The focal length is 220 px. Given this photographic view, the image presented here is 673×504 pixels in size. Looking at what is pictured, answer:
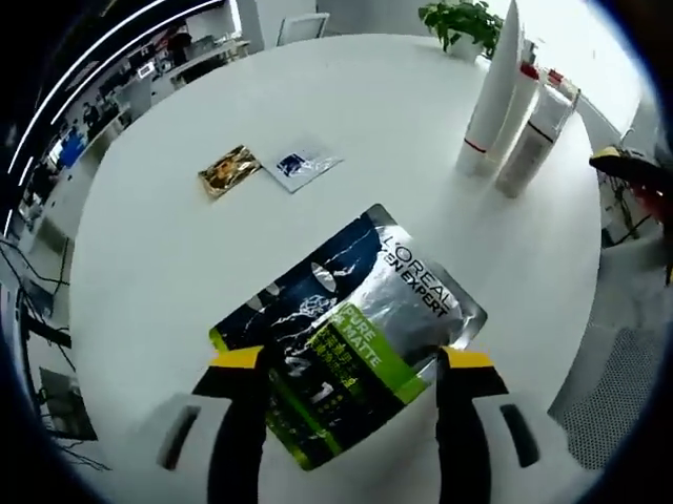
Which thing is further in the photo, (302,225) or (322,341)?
(302,225)

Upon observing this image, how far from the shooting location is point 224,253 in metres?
0.16

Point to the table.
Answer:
[136, 272]

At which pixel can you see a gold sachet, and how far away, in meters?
(229, 171), 0.206 meters

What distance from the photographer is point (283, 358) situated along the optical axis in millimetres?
125

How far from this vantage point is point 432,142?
214 mm

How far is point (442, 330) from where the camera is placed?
0.13 meters

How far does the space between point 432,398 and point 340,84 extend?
42.7cm

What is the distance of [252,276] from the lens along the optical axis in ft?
0.50

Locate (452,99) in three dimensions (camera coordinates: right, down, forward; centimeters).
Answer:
(19.3, -26.3, 28.0)

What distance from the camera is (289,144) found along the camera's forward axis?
8.65 inches

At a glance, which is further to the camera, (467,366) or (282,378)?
(282,378)

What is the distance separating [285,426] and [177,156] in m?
0.35

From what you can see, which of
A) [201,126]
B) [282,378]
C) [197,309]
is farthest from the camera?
[201,126]

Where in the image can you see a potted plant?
[457,20]

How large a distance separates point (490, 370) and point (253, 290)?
14.9cm

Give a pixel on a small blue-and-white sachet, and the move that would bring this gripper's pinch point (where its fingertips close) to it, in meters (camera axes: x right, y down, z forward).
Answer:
[300, 165], offset (-0.037, -0.134, 0.077)

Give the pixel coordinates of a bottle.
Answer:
[530, 131]

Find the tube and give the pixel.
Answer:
(494,89)

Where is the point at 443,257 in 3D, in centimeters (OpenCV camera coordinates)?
(7.5, 0.5, 15.1)

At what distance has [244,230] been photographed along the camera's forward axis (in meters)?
0.17

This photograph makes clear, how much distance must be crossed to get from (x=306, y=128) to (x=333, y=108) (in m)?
0.06

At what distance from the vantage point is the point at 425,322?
13.1 cm
